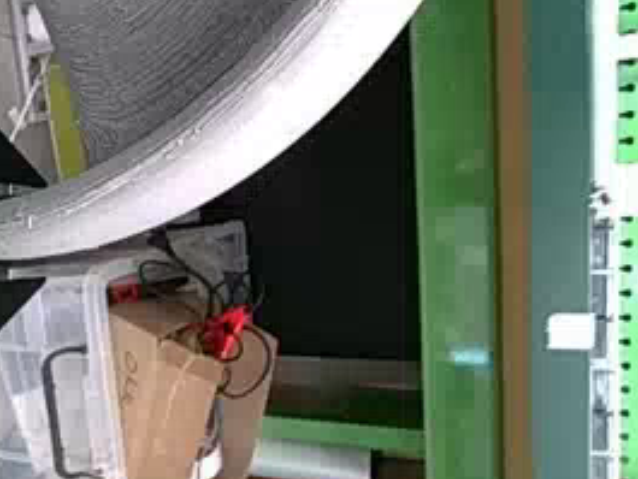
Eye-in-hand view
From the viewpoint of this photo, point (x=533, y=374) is thirty centimetres away.
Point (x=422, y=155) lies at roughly forty-three centimetres from the camera.
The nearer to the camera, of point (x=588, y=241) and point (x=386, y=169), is point (x=588, y=241).
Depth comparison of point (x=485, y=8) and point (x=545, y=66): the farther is point (x=485, y=8).
